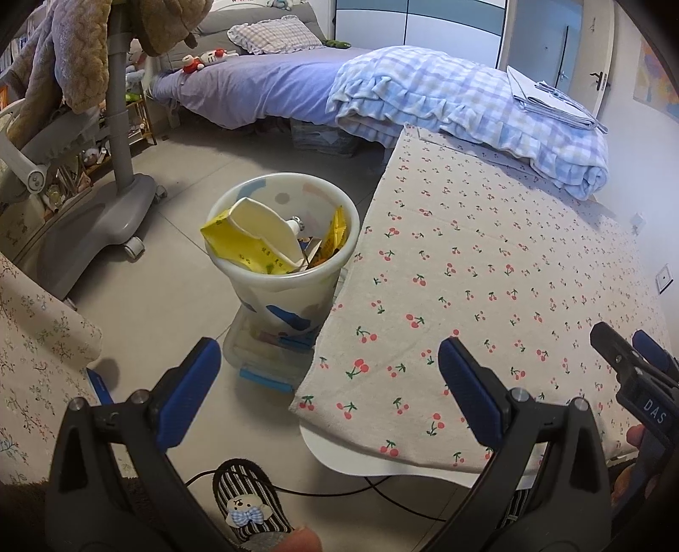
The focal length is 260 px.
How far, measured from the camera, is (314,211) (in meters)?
0.387

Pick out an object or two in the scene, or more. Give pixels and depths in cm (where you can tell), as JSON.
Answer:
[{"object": "bed", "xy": [255, 85], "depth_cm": 74.6}, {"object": "grey rolling stand", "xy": [115, 191], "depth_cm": 68.7}, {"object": "white trash bin", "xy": [282, 297], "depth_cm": 27.3}, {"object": "striped slipper", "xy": [248, 501]}]

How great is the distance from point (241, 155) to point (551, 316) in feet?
3.792

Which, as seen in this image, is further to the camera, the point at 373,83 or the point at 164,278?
the point at 164,278

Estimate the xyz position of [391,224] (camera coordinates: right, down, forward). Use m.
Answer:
(0.071, -0.049, 0.292)

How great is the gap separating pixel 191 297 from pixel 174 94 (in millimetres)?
1154

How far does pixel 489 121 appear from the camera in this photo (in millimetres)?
389

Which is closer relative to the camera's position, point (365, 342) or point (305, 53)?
point (365, 342)

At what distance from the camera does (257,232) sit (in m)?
0.273

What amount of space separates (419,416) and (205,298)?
55.1 cm

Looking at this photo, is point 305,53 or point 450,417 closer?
point 450,417

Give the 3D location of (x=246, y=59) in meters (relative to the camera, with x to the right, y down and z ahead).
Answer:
(-0.391, -0.984, 0.901)

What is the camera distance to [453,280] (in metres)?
0.245

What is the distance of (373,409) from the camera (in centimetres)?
16.6

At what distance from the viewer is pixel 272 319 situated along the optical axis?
0.338m

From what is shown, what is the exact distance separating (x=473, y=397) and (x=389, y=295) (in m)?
0.160

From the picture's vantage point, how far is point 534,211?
1.124ft

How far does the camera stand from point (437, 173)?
1.232ft
